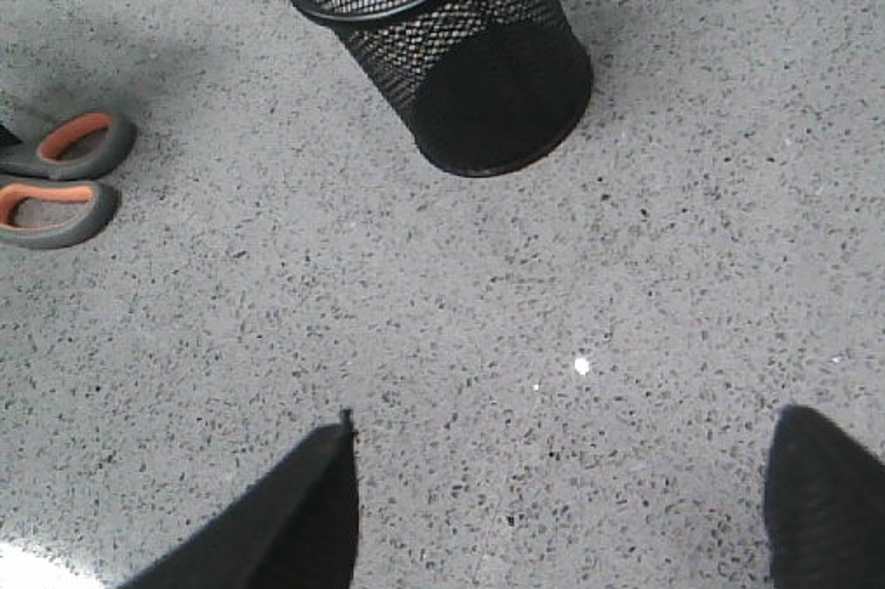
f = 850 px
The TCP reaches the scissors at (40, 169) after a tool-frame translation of 25.2 cm to the left, 4.2 cm down and 31.3 cm forward.
